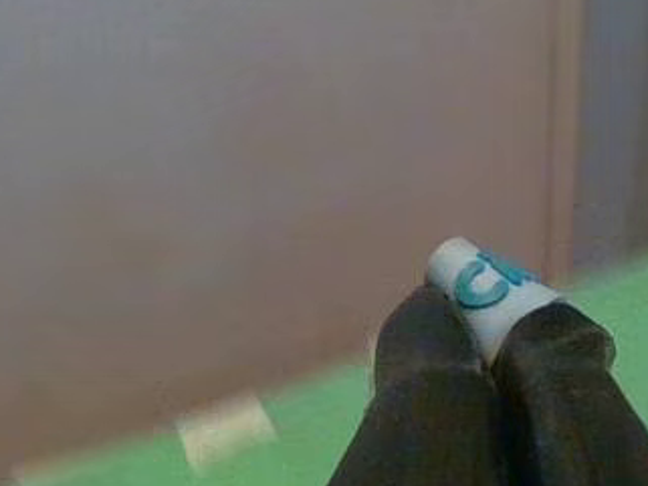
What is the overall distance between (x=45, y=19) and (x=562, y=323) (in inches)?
27.66

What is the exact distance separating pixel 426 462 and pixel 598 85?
3.125 feet

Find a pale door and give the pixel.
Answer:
(172, 67)

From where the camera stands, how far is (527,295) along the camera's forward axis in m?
0.092

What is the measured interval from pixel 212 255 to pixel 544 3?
442mm

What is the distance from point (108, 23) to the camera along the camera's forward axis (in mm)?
731

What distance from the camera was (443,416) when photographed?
71 millimetres

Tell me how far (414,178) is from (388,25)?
6.72 inches

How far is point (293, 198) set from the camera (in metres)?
0.867

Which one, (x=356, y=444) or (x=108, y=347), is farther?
(x=108, y=347)

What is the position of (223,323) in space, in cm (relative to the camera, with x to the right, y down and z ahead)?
(-10.6, 8.7, 89.8)

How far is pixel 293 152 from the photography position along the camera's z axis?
2.775ft

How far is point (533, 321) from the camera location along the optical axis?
3.42 inches

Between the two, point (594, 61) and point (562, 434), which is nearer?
point (562, 434)

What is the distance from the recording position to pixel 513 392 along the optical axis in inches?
3.08

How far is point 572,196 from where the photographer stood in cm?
99.4

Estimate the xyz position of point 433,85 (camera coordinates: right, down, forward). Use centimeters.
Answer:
(11.6, -16.6, 87.0)
